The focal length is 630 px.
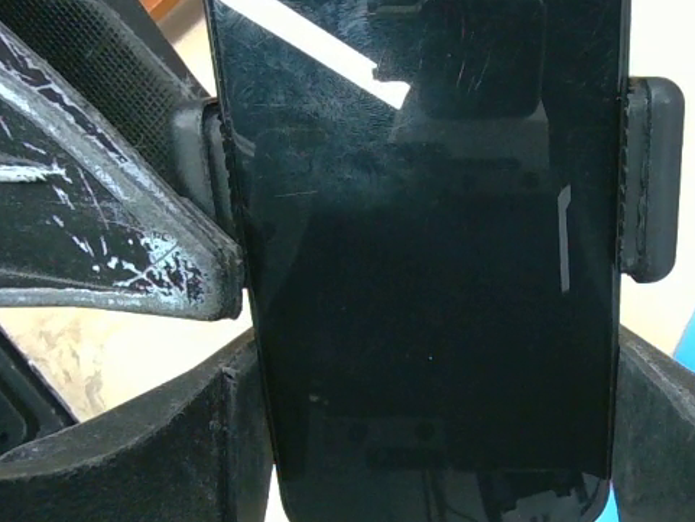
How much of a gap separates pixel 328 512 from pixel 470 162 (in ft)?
0.261

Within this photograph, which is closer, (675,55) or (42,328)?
(675,55)

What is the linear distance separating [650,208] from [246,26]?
2.99 inches

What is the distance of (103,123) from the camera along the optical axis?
111 millimetres

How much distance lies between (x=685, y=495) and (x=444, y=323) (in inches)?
2.01

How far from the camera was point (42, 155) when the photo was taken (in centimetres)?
10.9

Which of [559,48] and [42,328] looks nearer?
[559,48]

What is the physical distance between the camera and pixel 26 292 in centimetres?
11.8

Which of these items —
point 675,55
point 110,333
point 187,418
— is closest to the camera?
point 187,418

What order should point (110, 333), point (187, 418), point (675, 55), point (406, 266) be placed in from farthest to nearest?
point (110, 333)
point (675, 55)
point (406, 266)
point (187, 418)

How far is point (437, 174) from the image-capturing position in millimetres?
110

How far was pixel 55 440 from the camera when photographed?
87 mm

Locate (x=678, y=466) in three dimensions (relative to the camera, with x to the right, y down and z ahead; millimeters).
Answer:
(50, 31, 88)

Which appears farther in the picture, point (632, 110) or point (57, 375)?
point (57, 375)

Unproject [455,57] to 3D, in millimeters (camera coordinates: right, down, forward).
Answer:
(18, -34, 105)

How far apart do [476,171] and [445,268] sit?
19 mm

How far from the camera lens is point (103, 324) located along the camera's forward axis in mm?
398

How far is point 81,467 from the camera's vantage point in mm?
71

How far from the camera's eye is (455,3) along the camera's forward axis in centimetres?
10.2

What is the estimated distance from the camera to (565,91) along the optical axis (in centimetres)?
10.3

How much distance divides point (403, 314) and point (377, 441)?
2.8cm

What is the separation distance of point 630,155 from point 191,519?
0.092m

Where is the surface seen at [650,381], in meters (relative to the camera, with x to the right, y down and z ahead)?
(0.053, 0.021, 0.102)
